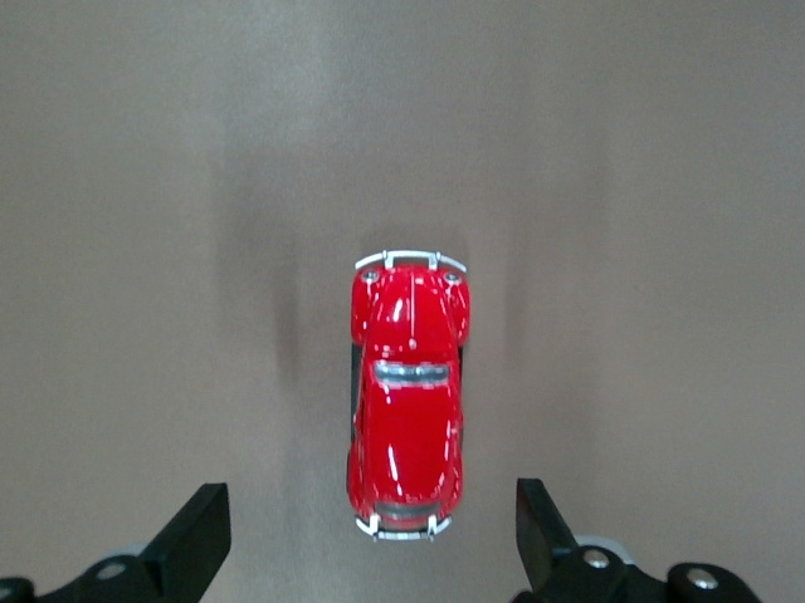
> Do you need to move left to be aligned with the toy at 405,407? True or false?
False.
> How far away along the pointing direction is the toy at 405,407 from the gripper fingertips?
0.5 centimeters.
